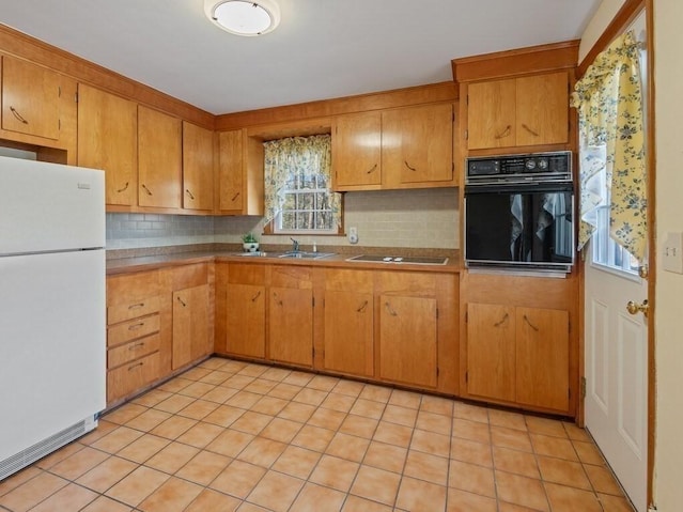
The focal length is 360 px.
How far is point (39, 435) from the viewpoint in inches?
72.2

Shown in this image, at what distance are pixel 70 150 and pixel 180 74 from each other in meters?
0.89

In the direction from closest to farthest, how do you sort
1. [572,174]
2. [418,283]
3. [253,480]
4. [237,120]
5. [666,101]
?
[666,101] < [253,480] < [572,174] < [418,283] < [237,120]

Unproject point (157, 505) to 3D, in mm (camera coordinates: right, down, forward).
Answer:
(-807, 1093, 1579)

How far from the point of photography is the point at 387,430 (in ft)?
7.14

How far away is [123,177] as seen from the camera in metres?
2.67

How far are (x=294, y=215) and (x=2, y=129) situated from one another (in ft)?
7.41

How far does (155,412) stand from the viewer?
238 centimetres

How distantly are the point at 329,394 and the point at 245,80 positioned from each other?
2.41 metres

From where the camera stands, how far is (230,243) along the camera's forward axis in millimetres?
4006

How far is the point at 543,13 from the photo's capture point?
6.09 feet

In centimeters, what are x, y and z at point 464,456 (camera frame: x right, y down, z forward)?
(66, 108, 192)

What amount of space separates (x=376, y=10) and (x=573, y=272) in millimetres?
1858

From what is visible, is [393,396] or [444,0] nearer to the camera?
[444,0]

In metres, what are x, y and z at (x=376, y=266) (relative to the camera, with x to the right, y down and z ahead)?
(0.27, 0.08, 2.71)

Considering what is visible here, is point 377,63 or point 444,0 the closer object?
point 444,0

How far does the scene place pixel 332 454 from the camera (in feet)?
6.35

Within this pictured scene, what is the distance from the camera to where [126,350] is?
246 cm

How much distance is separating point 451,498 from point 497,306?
118 cm

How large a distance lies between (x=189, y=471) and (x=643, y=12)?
9.25 ft

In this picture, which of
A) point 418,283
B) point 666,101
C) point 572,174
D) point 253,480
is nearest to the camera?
point 666,101

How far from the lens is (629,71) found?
143cm

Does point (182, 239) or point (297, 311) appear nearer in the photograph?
point (297, 311)
